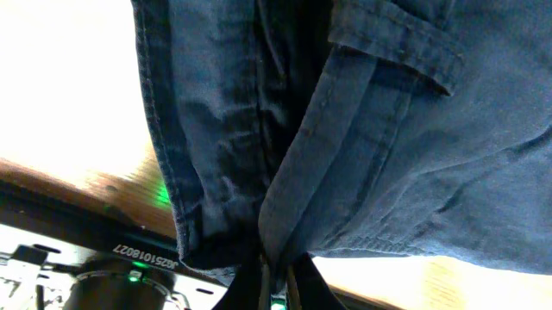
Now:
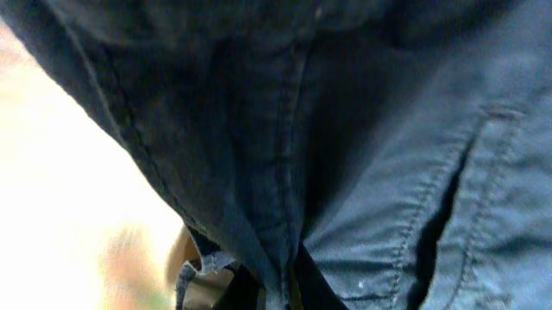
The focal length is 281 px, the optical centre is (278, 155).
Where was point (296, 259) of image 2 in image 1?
on the gripper
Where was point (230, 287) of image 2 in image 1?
on the gripper
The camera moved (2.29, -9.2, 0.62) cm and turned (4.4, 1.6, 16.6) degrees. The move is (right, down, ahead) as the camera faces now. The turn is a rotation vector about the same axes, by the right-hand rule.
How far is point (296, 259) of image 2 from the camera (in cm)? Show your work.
Match in image 1: it moves with the camera, so can't triangulate
Depth by eye ≈ 7.7 cm
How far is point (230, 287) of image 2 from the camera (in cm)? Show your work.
Match in image 1: it moves with the camera, so can't triangulate
Depth by eye ≈ 6.4 cm
